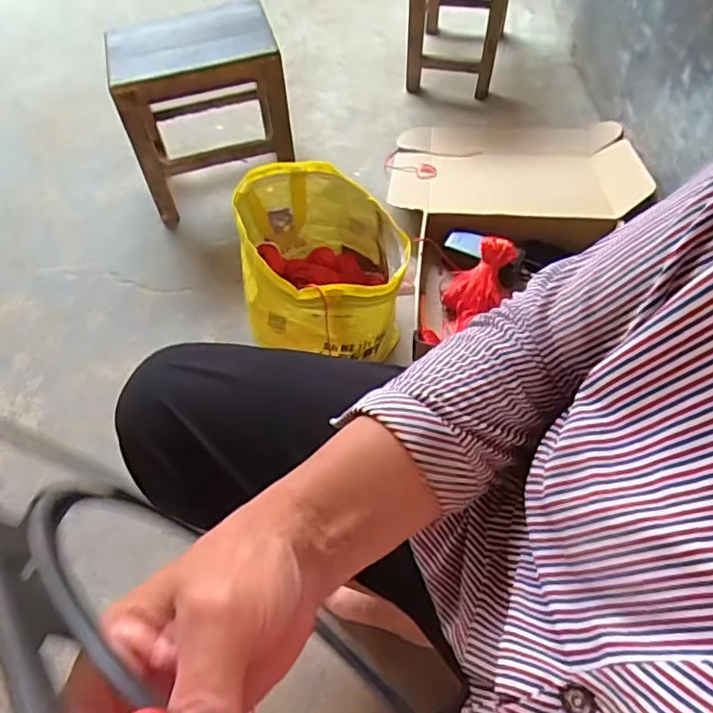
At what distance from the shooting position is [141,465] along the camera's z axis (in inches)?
19.41

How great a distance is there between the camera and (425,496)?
31.0 cm

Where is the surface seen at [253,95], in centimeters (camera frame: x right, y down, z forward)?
(-20.1, -51.1, 110.0)

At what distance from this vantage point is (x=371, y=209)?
30.83 inches

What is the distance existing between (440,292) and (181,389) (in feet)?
1.935

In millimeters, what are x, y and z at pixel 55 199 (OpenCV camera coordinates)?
(-599, -312, 1104)

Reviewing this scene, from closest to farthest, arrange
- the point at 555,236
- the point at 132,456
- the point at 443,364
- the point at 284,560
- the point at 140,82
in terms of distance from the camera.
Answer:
the point at 284,560
the point at 443,364
the point at 132,456
the point at 140,82
the point at 555,236

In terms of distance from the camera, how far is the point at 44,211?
3.430 feet

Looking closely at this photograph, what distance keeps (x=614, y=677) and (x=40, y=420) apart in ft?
2.761

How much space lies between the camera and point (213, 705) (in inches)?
7.32

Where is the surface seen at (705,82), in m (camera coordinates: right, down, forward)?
(0.485, -0.382, 0.816)

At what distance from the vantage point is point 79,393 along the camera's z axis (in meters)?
0.900

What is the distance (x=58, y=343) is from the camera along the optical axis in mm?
939

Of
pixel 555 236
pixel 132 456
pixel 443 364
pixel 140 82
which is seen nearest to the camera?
pixel 443 364

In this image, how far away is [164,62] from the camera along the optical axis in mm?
903

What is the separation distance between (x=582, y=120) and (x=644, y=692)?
1.062m

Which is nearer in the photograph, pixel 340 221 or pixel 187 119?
pixel 340 221

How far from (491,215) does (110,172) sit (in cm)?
75.8

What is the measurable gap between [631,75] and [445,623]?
968 millimetres

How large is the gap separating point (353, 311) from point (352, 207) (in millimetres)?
205

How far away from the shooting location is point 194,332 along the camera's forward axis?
0.964 m

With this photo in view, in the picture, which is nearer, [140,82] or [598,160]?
[140,82]

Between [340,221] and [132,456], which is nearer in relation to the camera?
[132,456]
